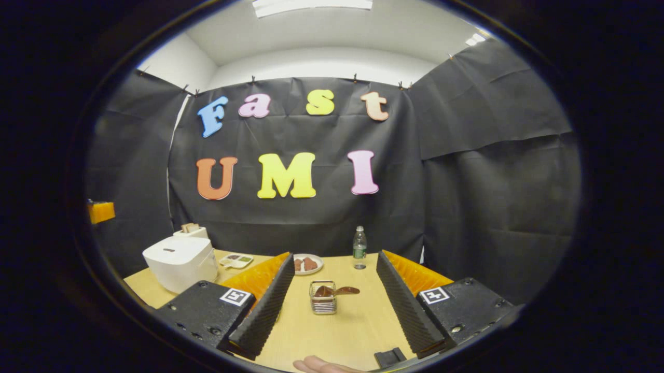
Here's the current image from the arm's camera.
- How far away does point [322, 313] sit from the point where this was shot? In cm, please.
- Roughly 35.6 centimetres.
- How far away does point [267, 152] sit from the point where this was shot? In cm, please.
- Roughly 94.6 centimetres.
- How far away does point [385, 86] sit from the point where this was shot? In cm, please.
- Roughly 104.3 centimetres.
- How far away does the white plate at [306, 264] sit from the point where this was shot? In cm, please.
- Roughly 70.2 centimetres.
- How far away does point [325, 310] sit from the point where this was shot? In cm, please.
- Roughly 36.1 centimetres.
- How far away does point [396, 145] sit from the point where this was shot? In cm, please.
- Roughly 102.1 centimetres.
